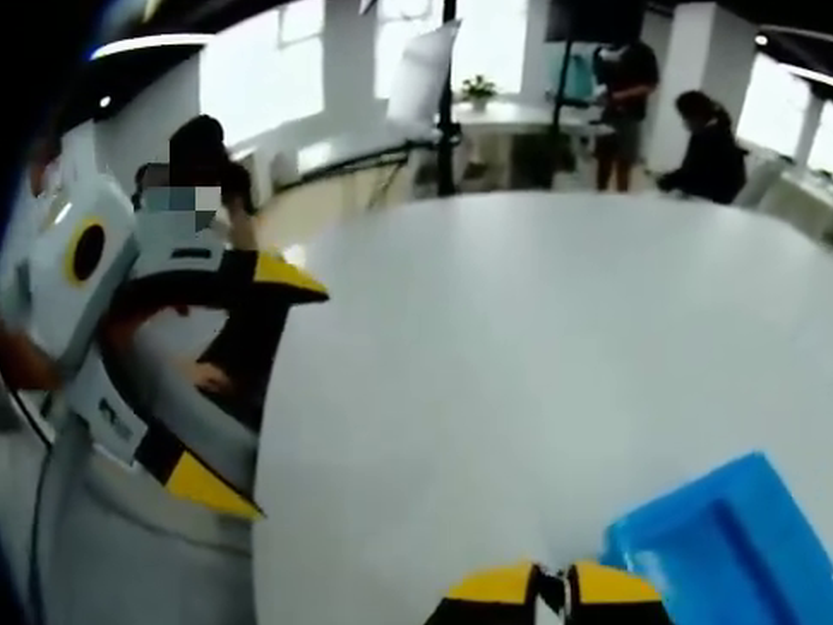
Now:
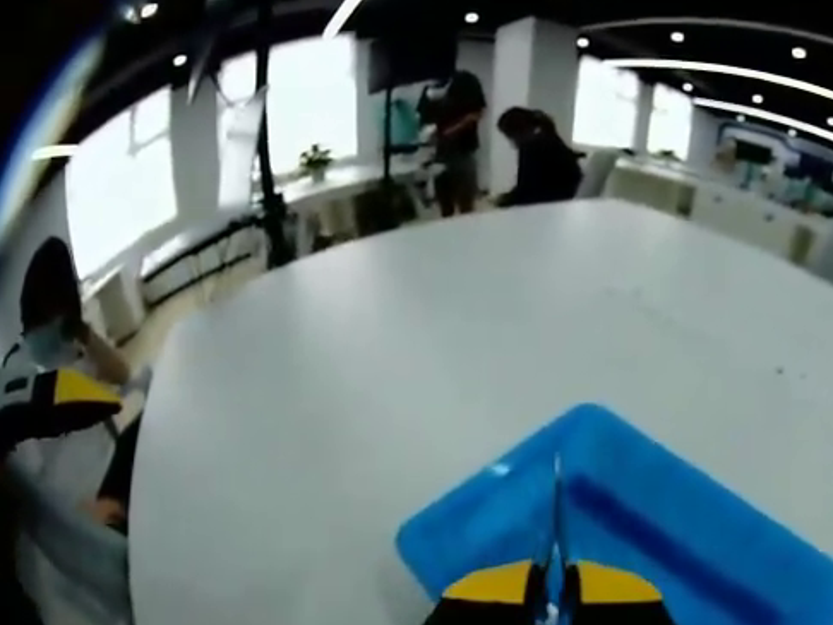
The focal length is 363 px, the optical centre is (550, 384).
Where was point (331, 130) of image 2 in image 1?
[496, 65]
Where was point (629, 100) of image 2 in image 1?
[799, 108]
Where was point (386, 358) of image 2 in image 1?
[572, 338]
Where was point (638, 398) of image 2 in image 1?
[779, 448]
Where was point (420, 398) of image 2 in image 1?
[604, 390]
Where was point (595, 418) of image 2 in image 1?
[760, 468]
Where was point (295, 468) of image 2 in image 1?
[474, 425]
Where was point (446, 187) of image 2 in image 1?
[607, 147]
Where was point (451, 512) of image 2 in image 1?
[647, 522]
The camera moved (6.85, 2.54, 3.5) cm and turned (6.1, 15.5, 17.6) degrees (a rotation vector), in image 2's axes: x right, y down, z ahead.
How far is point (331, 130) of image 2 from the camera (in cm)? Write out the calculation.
Match in image 1: (496, 65)
Lens distortion: too large to triangulate
Depth by eye ≈ 270.9 cm
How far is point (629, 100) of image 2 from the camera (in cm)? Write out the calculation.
Match in image 1: (799, 108)
Lens distortion: too large to triangulate
Depth by eye ≈ 414.8 cm
